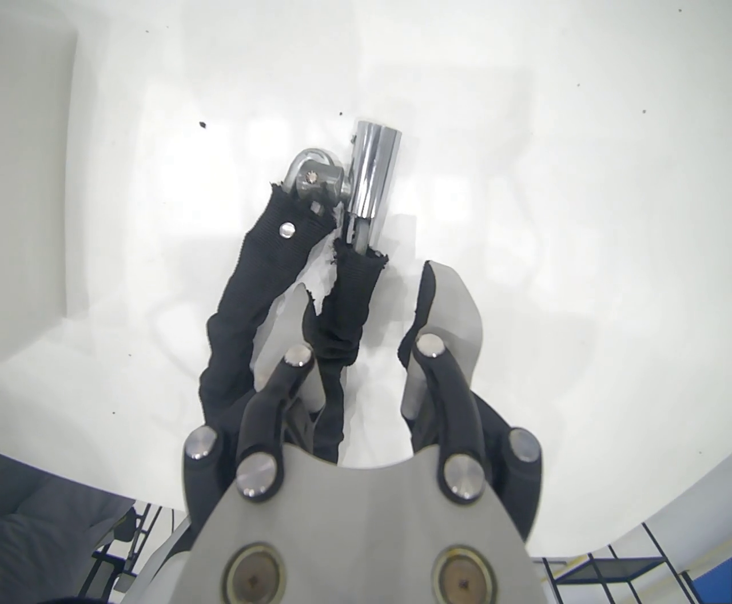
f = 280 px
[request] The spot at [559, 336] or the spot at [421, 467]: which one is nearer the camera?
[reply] the spot at [421, 467]
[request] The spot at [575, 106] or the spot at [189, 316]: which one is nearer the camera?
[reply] the spot at [575, 106]
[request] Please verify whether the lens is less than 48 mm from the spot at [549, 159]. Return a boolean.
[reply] false
